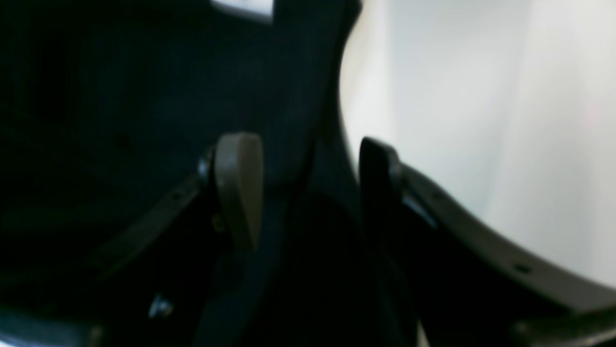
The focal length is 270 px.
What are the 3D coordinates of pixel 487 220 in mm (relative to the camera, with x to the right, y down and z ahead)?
(112, 29, 166)

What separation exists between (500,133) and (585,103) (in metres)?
0.080

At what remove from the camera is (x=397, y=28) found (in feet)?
0.584

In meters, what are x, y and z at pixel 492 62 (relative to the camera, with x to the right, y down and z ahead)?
(0.128, -0.076, 0.185)

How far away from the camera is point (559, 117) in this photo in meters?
0.187

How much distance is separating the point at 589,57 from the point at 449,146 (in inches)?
5.69

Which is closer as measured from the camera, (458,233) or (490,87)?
(458,233)

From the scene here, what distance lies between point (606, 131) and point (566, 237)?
8.9cm

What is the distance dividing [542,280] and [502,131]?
16.1cm

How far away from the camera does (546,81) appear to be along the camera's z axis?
190 millimetres

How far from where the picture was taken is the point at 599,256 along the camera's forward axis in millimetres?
175

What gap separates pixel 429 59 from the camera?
0.583 feet

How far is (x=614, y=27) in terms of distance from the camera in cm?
20.8

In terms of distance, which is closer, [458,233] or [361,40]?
[458,233]

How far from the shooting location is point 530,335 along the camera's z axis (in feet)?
0.135

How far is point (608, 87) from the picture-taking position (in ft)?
0.649

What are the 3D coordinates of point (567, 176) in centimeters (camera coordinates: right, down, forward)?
(17.7, 0.2, 18.0)

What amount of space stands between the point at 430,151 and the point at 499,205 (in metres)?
0.056

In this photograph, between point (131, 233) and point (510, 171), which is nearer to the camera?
point (131, 233)

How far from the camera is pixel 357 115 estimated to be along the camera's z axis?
6.49 inches

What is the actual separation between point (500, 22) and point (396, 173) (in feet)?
0.610
